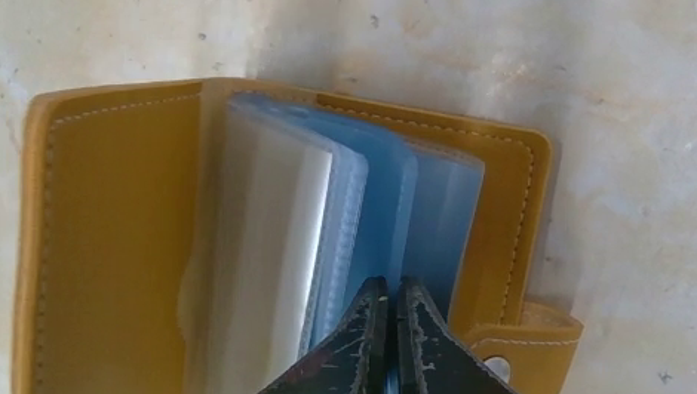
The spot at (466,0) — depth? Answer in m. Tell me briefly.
Approximately 0.145 metres.
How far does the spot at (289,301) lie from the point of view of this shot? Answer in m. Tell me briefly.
Approximately 0.147 metres.
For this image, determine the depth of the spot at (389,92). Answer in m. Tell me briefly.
0.156 metres or so.
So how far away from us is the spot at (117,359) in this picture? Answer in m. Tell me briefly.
Somewhere near 0.140 metres.
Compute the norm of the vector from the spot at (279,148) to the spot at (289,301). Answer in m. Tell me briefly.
~0.034 metres
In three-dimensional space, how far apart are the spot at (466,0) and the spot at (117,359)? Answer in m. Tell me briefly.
Around 0.109 metres.
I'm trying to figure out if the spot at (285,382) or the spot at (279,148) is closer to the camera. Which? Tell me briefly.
The spot at (285,382), I think.
